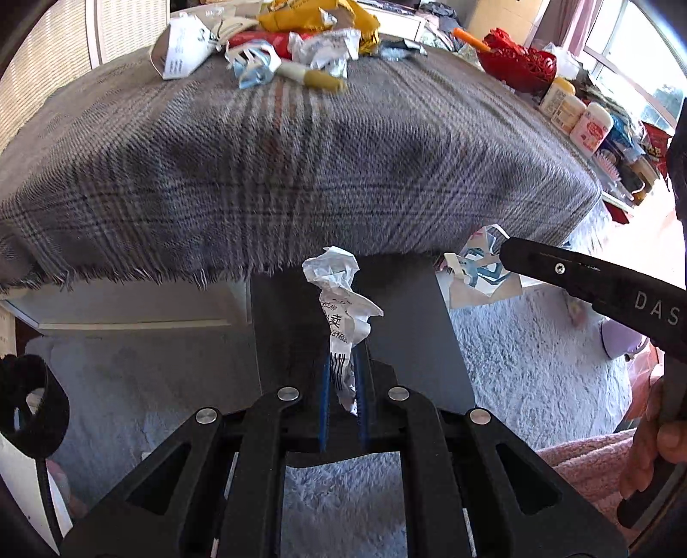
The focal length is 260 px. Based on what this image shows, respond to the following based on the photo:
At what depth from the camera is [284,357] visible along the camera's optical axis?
0.210 metres

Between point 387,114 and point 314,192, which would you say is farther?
point 314,192

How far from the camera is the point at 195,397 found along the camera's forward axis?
358 mm

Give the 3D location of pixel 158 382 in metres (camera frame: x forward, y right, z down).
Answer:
(0.351, -0.325, 0.184)

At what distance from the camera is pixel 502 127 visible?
0.587ft

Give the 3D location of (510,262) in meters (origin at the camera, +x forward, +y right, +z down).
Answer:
(0.121, 0.088, -0.008)

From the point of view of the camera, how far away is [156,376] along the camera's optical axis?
355 mm

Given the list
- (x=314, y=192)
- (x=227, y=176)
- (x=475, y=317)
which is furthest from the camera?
(x=475, y=317)

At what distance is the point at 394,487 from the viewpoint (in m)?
0.340

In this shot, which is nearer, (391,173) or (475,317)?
(391,173)

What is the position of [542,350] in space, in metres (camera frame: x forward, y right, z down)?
(0.521, 0.509, 0.190)

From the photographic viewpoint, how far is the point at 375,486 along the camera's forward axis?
1.108 ft

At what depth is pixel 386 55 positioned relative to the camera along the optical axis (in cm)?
21.8

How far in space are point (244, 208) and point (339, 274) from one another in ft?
0.275

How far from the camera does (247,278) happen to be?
0.233 metres

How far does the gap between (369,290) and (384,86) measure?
0.607 feet

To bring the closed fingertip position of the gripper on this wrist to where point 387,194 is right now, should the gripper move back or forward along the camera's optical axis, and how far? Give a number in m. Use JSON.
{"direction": "forward", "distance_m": 0.048}

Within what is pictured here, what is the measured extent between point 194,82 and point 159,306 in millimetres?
321

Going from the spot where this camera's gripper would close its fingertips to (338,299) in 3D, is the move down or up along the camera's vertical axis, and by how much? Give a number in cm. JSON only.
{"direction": "up", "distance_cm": 2.4}

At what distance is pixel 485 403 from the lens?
17.35 inches

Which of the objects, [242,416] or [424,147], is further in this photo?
[424,147]

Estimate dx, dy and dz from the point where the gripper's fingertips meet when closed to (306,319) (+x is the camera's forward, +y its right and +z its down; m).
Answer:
(0.101, -0.033, 0.003)

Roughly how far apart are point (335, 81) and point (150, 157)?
4.69 inches

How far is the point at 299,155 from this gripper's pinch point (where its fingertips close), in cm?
10.5

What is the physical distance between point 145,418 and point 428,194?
0.530 m

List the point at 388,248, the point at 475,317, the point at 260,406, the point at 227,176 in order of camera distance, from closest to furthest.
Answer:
the point at 260,406 → the point at 227,176 → the point at 388,248 → the point at 475,317

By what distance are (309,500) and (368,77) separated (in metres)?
0.549
